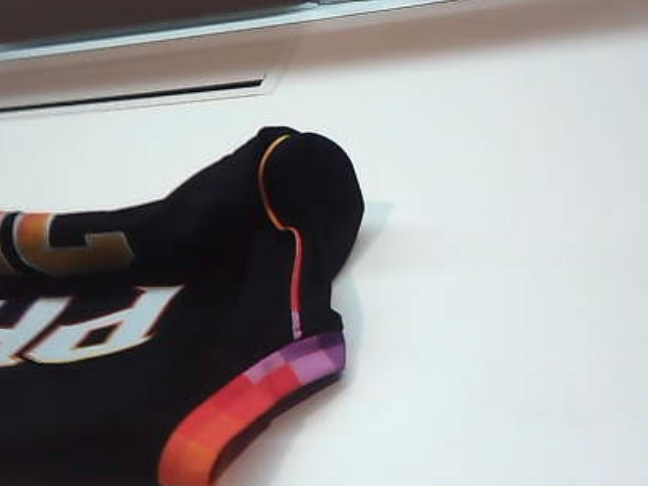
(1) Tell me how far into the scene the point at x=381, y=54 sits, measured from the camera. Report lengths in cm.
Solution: 61.4 cm
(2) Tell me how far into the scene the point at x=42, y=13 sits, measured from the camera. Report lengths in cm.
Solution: 74.4 cm
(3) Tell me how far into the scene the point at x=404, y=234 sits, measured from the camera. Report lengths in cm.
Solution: 40.8 cm
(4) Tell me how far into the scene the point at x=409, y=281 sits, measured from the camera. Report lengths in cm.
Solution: 37.5 cm
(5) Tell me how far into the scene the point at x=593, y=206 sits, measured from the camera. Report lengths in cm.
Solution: 39.8 cm
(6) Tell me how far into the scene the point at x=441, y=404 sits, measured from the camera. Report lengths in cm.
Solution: 30.7 cm
